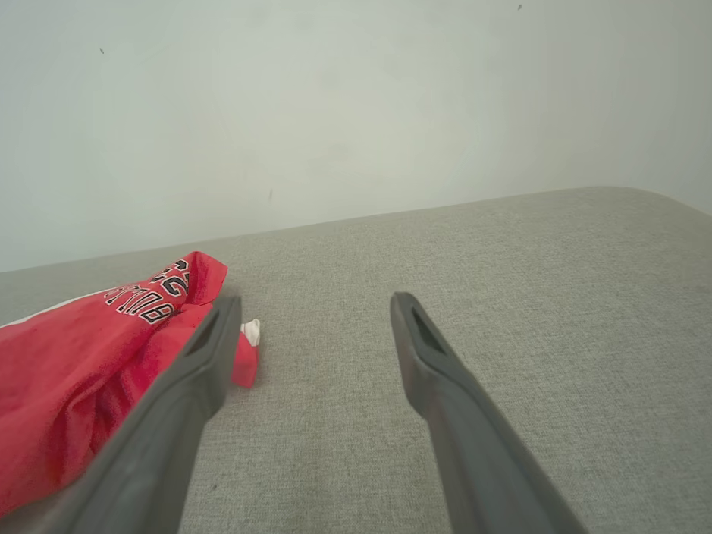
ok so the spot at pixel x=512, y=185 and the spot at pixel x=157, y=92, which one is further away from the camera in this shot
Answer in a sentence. Of the spot at pixel x=512, y=185 and the spot at pixel x=157, y=92, the more remote from the camera is the spot at pixel x=512, y=185.
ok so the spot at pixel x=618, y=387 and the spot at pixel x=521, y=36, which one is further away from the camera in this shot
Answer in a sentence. Of the spot at pixel x=618, y=387 and the spot at pixel x=521, y=36, the more remote from the camera is the spot at pixel x=521, y=36.
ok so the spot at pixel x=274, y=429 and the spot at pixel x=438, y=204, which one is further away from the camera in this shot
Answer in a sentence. Of the spot at pixel x=274, y=429 and the spot at pixel x=438, y=204, the more remote from the camera is the spot at pixel x=438, y=204.
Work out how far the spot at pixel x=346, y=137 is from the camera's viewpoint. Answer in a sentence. From the look of it, the spot at pixel x=346, y=137 is 22.1 inches from the camera.
